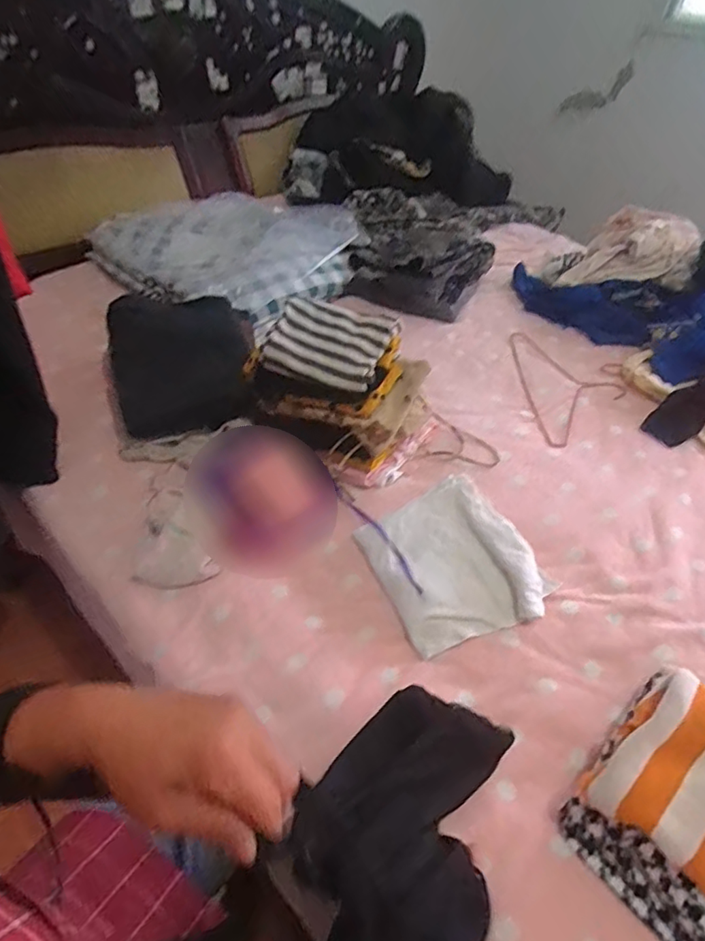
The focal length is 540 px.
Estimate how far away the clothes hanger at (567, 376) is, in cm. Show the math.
Edges: (520, 332), (563, 449)
Actual size ≈ 25.4 cm
Apparent size = √((563 - 520)² + (449 - 332)²) = 125 px
Distance from the camera = focal length × actual size / apparent size = 540 × 25.4 / 125 = 109.7 cm
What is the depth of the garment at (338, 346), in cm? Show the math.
Edges: (268, 329), (382, 359)
Actual size ≈ 18.6 cm
Apparent size = √((382 - 268)² + (359 - 329)²) = 118 px
Distance from the camera = focal length × actual size / apparent size = 540 × 18.6 / 118 = 85.1 cm
